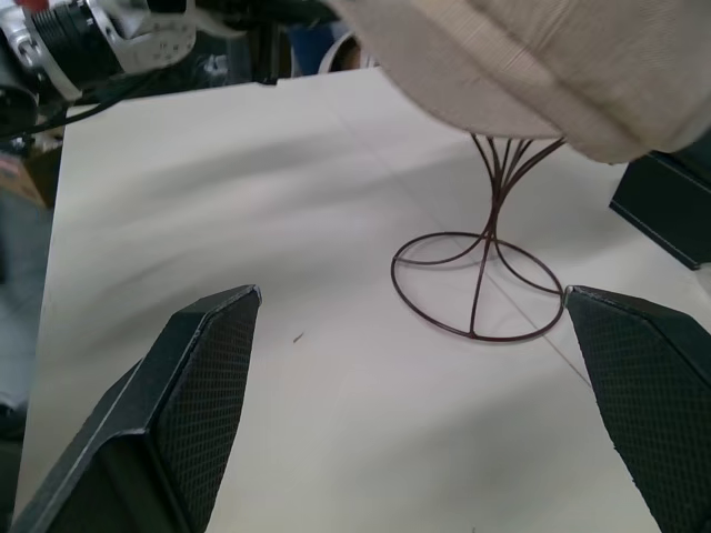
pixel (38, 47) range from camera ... 26.9 cm
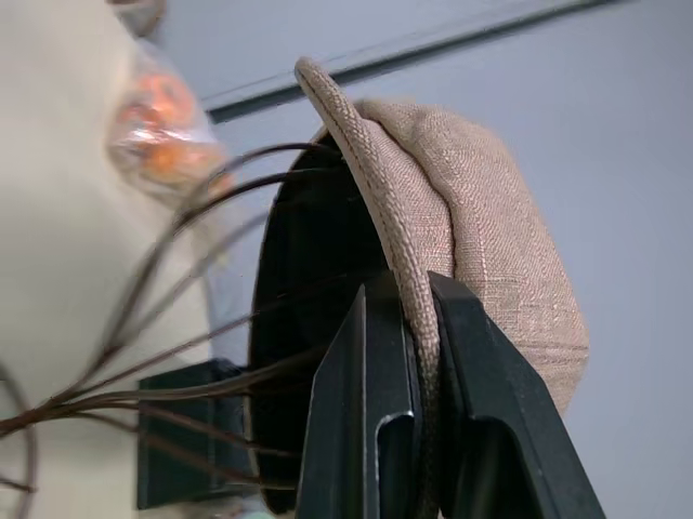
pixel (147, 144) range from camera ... 45.0 cm
